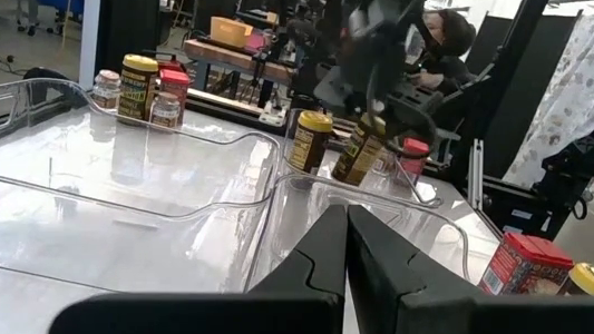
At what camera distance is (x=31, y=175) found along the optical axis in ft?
1.345

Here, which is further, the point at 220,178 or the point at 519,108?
the point at 519,108

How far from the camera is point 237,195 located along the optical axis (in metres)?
0.485

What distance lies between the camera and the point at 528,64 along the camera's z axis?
124.18 inches

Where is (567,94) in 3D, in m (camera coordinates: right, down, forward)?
(2.379, -0.641, 3.006)

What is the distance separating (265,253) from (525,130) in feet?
12.182

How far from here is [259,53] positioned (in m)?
1.935

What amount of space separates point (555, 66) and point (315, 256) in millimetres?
4018

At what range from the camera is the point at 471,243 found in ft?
1.755

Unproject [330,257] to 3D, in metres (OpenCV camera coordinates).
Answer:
(0.007, 0.018, 0.071)

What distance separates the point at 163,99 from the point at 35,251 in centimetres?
35.3

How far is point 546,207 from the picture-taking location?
834mm

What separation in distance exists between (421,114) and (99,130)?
465 millimetres

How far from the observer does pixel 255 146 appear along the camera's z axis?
0.661 metres

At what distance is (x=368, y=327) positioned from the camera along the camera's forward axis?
0.264 feet

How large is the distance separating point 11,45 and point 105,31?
186.6 cm

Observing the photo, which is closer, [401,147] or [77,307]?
[77,307]

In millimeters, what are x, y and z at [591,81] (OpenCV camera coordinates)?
(2398, -695, 2773)

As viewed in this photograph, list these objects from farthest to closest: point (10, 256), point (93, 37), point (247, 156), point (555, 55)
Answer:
point (555, 55) → point (93, 37) → point (247, 156) → point (10, 256)

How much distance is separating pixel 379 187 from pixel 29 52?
4.408 m

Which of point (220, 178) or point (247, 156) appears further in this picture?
point (247, 156)

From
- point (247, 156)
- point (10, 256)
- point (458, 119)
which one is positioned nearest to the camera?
point (10, 256)

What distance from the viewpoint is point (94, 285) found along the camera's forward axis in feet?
0.966
